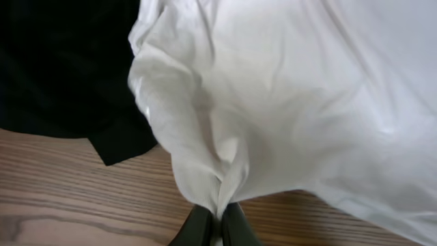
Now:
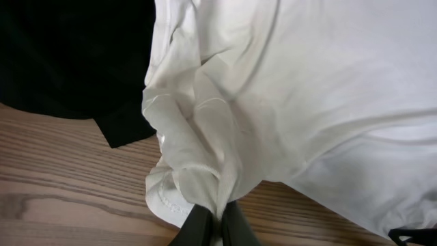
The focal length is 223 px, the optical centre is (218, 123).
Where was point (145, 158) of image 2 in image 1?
[141, 174]
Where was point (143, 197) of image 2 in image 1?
[140, 214]
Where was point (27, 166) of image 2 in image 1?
[21, 187]
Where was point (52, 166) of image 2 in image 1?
[46, 186]
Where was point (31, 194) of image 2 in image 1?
[25, 215]
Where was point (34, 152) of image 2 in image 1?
[27, 172]
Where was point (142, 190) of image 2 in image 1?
[139, 207]
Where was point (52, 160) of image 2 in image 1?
[46, 179]
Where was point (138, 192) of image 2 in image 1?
[135, 209]
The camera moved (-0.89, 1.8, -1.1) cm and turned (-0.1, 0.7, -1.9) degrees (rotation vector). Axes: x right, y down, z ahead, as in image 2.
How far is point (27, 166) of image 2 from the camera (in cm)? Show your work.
Same point in image 1: (21, 187)
Lens distortion: small
Without the rotation = (21, 187) rotated by (0.1, -0.7, 1.9) degrees = (14, 181)
Shift in y = 181 - 166 = 15 px
Pixels from centre = 181 - 123 = 58 px
Depth = (focal length * move down - pixels from centre * move ahead) / shift = (223 * 1.8 - 58 * (-1.1)) / 15 = (401.4 - (-63.8)) / 15 = 465.2 / 15 = 31.0 cm
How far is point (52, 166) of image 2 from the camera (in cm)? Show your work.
Same point in image 1: (46, 186)
Lens distortion: small
Without the rotation = (46, 186) rotated by (0.1, -0.7, 1.9) degrees = (40, 180)
Shift in y = 180 - 166 = 14 px
Pixels from centre = 180 - 123 = 57 px
Depth = (focal length * move down - pixels from centre * move ahead) / shift = (223 * 1.8 - 57 * (-1.1)) / 14 = (401.4 - (-62.7)) / 14 = 464.1 / 14 = 33.1 cm
